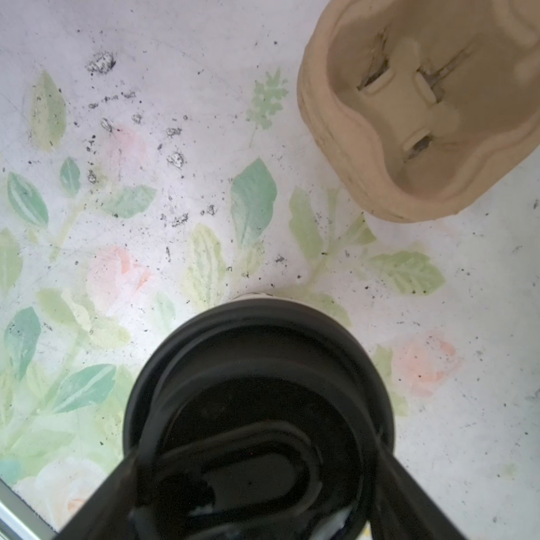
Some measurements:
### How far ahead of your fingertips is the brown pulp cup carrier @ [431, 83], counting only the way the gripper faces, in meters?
0.140 m

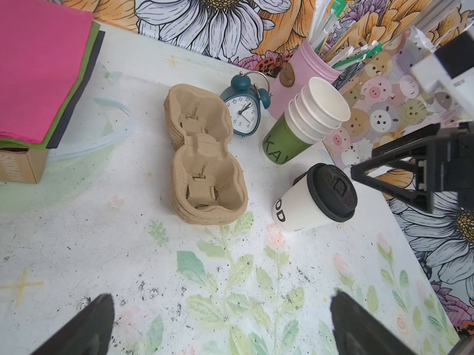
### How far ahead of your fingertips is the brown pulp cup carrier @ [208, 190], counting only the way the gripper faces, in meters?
0.236 m

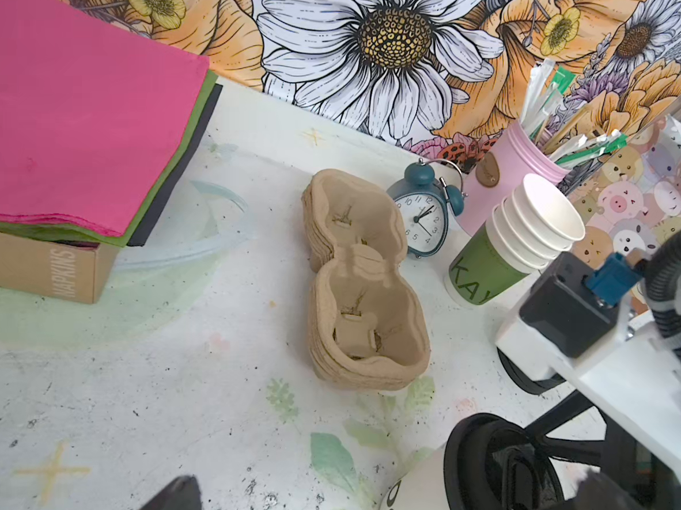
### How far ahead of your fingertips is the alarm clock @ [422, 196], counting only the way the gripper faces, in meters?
0.389 m

